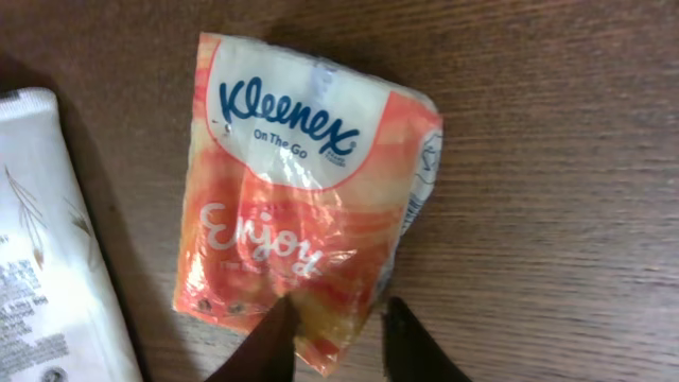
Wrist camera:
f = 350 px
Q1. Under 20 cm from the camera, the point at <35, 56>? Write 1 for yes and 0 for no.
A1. 1

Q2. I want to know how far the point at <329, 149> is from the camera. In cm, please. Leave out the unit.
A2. 7.1

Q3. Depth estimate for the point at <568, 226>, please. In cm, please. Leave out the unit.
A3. 8.1

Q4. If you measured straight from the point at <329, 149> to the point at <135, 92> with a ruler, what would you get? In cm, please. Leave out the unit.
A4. 8.1

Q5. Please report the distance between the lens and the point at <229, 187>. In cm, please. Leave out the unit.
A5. 8.0

